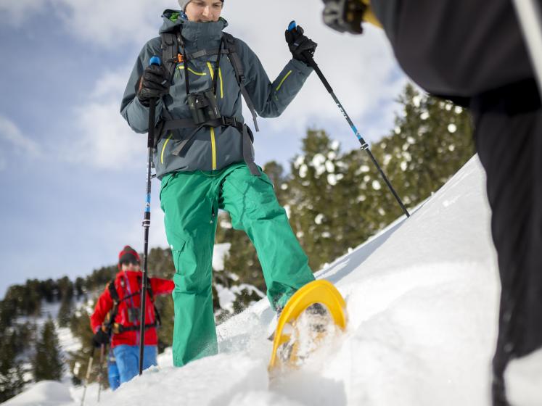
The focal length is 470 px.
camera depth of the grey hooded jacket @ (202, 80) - 74 inches
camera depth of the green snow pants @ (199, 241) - 72 inches
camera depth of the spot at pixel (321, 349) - 54 inches
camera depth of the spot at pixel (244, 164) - 75 inches
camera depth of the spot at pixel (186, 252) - 71 inches
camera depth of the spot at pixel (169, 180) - 73 inches
